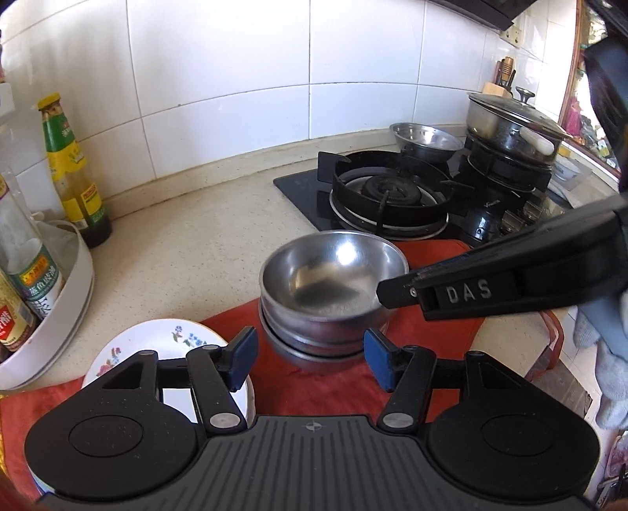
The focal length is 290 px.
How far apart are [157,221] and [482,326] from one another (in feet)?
1.649

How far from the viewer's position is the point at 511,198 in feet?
1.728

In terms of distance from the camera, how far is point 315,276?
0.785 ft

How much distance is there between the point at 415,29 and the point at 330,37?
248 millimetres

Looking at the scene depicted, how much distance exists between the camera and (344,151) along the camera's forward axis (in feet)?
2.062

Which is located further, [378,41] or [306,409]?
[378,41]

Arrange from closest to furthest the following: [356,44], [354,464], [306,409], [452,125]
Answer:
1. [354,464]
2. [306,409]
3. [356,44]
4. [452,125]

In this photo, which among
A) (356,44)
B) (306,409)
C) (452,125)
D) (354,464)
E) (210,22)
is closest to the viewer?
(354,464)

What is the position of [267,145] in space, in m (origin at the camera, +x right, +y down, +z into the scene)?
(-0.090, -0.236, 0.546)

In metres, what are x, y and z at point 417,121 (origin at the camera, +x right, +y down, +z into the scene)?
(0.287, -0.392, 0.699)

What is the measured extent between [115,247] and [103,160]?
0.158 metres

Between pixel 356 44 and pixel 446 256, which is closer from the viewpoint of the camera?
pixel 446 256

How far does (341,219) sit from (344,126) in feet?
0.990

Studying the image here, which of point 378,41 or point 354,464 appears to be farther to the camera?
point 378,41

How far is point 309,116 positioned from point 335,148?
0.325 feet

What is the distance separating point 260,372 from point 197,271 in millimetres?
171

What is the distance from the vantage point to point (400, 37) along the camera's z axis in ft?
1.649

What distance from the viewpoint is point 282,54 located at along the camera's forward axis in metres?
0.433

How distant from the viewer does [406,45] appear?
523 millimetres

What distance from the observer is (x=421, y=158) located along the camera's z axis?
1.897 ft

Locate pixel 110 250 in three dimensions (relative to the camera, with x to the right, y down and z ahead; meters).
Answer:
(-0.325, -0.021, 0.387)

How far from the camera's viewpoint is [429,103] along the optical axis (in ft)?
2.219

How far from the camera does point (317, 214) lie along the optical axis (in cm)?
44.3
